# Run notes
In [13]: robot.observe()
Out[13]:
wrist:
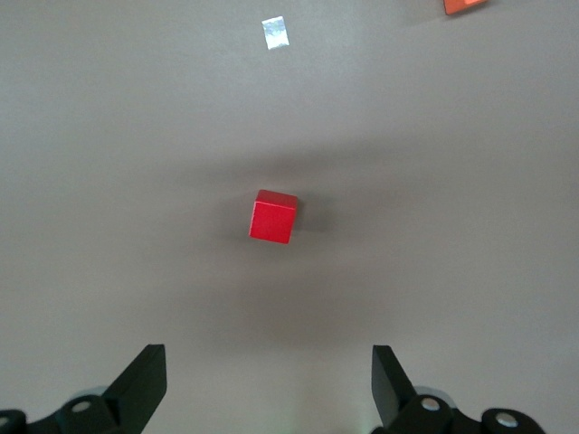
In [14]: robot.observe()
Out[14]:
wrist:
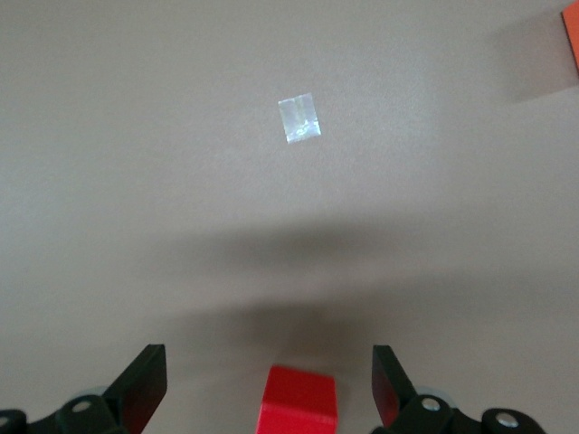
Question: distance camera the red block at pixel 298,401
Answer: about 22.7 centimetres

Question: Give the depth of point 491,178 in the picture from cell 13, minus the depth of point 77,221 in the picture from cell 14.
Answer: 19.0 centimetres

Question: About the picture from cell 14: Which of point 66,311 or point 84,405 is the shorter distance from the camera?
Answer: point 84,405

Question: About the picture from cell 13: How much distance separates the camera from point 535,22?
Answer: about 38.6 centimetres

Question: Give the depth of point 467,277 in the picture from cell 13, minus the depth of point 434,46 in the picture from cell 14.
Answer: 26.4 centimetres

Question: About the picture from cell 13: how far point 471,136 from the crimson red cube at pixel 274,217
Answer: about 26.2 centimetres

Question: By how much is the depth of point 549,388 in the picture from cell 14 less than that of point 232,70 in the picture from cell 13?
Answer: 14.8 centimetres

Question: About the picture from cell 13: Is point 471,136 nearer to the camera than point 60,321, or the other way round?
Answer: point 471,136

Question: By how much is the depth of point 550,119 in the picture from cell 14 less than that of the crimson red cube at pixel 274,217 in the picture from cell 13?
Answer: 17.7 centimetres

